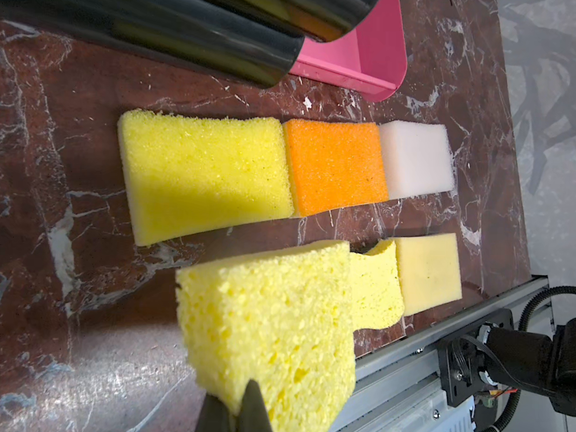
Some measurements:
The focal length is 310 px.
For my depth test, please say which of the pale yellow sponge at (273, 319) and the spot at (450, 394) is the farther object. spot at (450, 394)
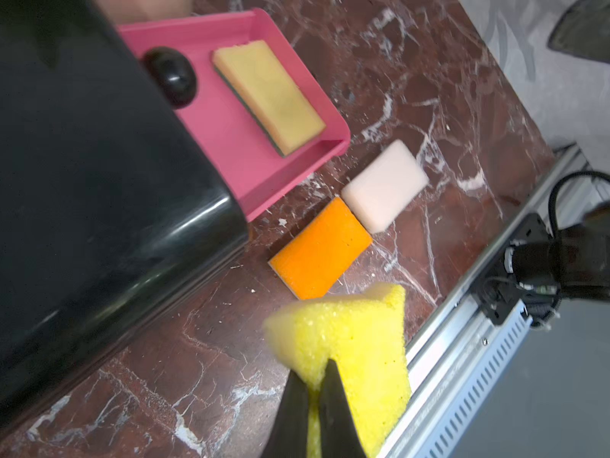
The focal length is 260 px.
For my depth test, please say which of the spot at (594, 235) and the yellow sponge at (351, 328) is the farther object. spot at (594, 235)
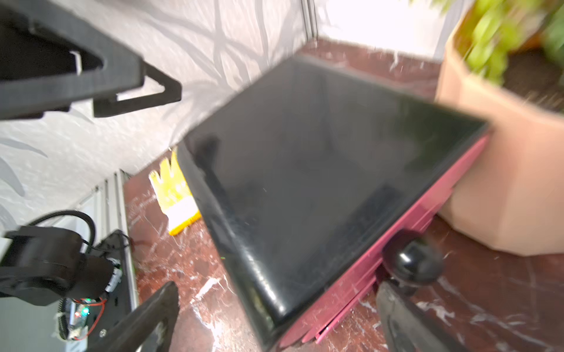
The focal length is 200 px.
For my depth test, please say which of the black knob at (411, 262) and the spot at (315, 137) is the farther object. spot at (315, 137)
